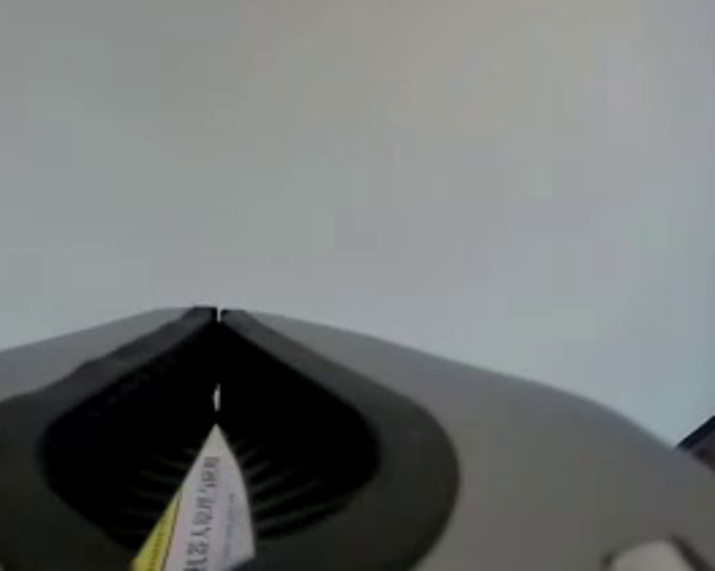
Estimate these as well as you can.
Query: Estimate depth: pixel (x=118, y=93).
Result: approximately 42.1cm
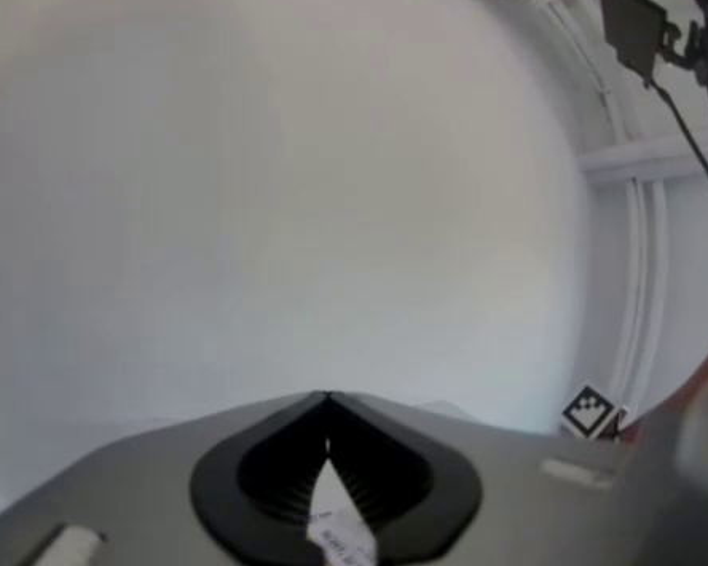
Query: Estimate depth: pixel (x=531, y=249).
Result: approximately 58.2cm
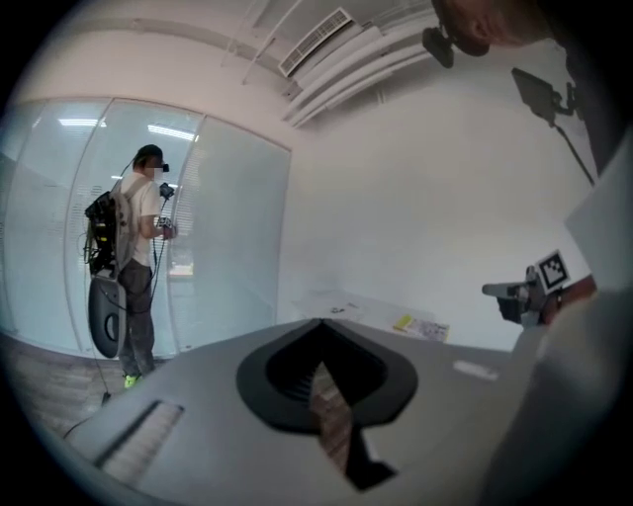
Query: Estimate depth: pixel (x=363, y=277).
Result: approximately 115.6cm
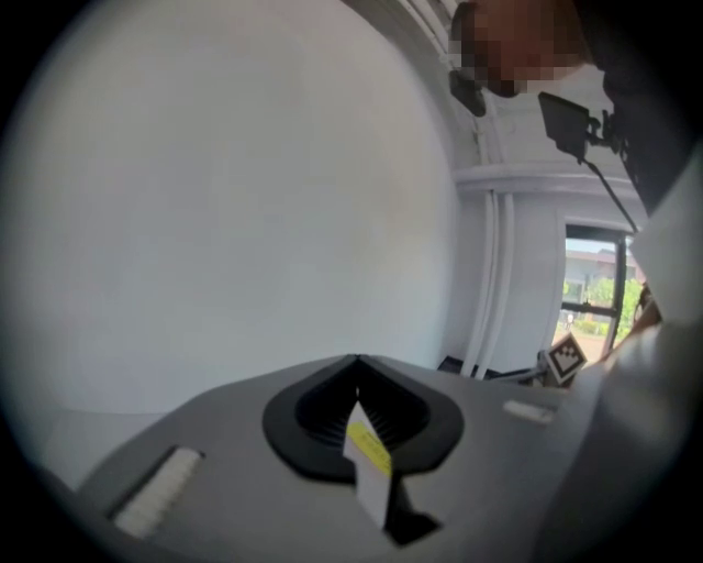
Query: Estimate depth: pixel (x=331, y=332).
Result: approximately 45.3cm
